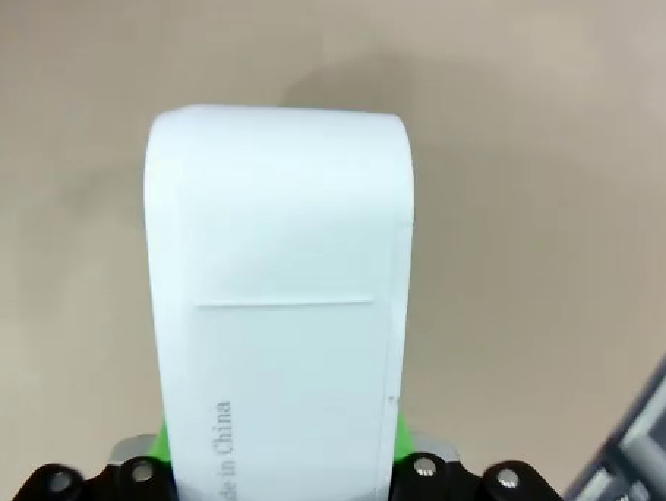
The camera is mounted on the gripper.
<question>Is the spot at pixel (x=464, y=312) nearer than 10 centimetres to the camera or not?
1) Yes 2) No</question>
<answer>2)</answer>
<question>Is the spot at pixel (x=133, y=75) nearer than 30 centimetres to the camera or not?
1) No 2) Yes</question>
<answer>2)</answer>
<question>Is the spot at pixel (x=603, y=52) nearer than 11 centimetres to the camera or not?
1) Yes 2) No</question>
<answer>2)</answer>
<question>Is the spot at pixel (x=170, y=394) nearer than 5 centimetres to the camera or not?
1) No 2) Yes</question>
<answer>1)</answer>
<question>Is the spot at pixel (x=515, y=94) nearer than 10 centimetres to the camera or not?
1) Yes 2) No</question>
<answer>2)</answer>
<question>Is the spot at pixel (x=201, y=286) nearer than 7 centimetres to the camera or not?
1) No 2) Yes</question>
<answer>1)</answer>
